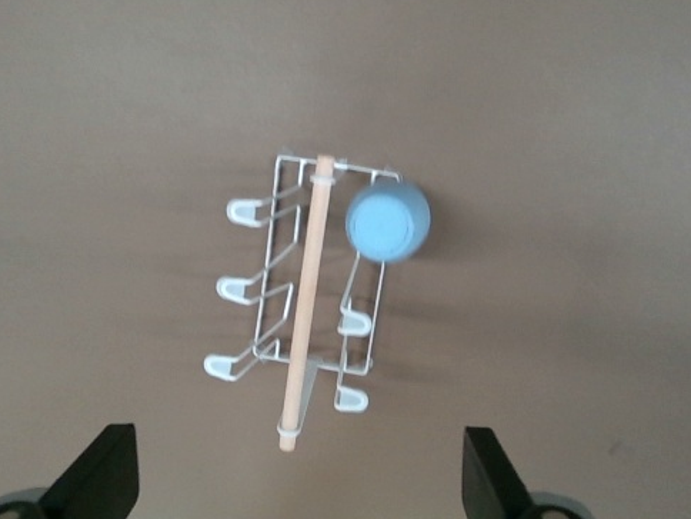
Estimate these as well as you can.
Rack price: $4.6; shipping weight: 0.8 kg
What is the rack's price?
$4.6
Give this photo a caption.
A blue cup hangs on a white wire rack with a wooden rod, seen from above between two dark gripper fingers.
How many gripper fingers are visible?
Two gripper fingers
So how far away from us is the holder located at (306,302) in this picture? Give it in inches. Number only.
17.6
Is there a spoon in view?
No, there is no spoon in view.
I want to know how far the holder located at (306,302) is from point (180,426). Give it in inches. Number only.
12.9
